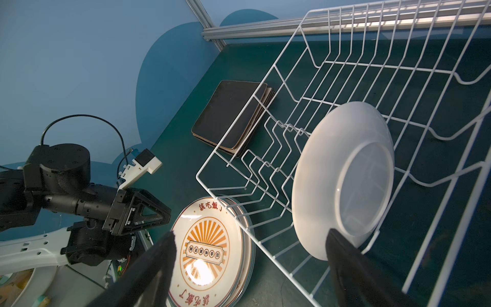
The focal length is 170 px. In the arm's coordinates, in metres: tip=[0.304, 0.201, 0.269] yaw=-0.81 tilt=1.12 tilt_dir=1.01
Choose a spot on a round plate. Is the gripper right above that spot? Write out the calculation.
Round plate: pixel (210, 245)
Where the gripper would land: (318, 260)
Offset right in the picture ≈ -0.219 m
Offset up in the picture ≈ 0.028 m
Picture right, in the arm's axes = (cos(yaw), sin(yaw)) = (cos(-0.81), sin(-0.81)) = (0.689, -0.724)
Picture up, in the arm's axes = (-sin(yaw), cos(yaw)) = (0.724, 0.689)
Move = offset right · picture right + offset up · picture up = -0.219 · (0.689, -0.724) + 0.028 · (0.724, 0.689) = (-0.131, 0.178) m
New position = tip + move = (0.304, 0.201) + (-0.131, 0.178) = (0.173, 0.379) m
Length of the move = √((-0.131)² + 0.178²) = 0.221 m
Lined up (within 0.02 m)? 0.221 ≥ 0.02, so no
